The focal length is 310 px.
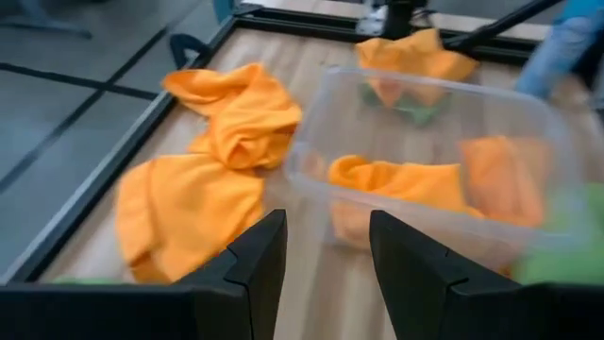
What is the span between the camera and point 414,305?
72 mm

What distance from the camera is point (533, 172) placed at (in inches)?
13.52

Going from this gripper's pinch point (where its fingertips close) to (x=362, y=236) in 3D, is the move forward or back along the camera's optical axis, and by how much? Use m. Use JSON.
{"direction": "forward", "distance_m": 0.252}

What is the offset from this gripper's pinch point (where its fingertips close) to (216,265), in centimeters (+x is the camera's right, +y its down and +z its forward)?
(-2.9, 0.1, -4.4)

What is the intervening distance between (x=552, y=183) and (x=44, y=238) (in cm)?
59.0

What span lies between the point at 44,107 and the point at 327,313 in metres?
2.312

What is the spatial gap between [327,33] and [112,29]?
2.525 m

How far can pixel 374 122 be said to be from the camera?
52.5cm

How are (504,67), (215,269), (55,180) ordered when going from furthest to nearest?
(55,180) → (504,67) → (215,269)

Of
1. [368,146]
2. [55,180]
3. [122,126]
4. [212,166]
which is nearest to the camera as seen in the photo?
[212,166]

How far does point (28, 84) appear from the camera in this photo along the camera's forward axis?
2.013 m

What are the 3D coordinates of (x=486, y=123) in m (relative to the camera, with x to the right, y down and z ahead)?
(0.228, -0.062, 0.379)

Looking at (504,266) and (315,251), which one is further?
(315,251)

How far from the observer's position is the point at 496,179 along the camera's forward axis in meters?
0.383

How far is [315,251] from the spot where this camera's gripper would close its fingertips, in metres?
0.290

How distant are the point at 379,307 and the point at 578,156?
1.335 feet

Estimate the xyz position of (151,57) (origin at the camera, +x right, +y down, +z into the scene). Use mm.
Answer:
(-1106, -838, 2198)

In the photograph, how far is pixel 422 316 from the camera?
0.227ft

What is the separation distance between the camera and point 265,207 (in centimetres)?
42.7

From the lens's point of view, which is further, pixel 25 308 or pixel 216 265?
pixel 216 265

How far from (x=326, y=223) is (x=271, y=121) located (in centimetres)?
17.7

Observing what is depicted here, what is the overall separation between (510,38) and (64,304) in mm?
823

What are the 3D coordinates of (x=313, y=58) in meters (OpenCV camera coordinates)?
(0.020, -0.241, 0.643)

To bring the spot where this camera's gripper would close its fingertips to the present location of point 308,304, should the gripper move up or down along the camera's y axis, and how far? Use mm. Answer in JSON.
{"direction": "down", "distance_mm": 132}

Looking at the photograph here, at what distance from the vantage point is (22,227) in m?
1.387

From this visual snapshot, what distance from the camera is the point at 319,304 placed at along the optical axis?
349mm

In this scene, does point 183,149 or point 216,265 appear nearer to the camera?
point 216,265
